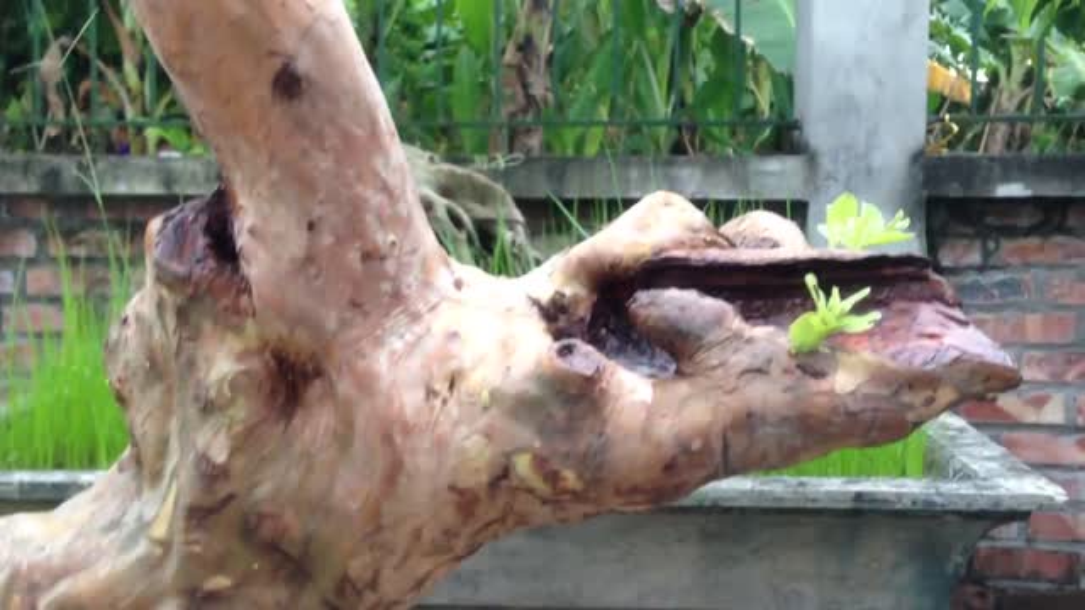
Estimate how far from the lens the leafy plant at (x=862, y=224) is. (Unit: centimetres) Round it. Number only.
219

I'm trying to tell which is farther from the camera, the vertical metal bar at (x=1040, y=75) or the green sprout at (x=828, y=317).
vertical metal bar

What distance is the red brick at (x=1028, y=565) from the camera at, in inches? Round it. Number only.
173

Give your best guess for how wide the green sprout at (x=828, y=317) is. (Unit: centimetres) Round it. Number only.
9

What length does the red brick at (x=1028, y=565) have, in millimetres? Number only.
216

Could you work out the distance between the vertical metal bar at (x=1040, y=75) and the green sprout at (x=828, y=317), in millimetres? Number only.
2526

